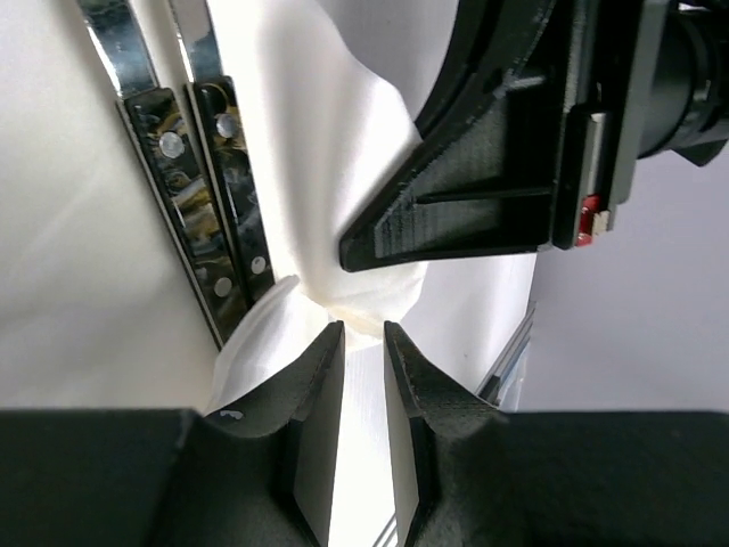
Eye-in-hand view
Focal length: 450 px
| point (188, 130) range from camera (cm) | 13 |
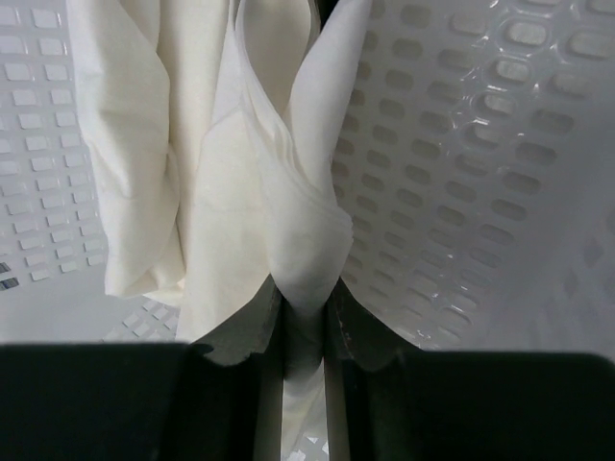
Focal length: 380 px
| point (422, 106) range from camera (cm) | 11 |
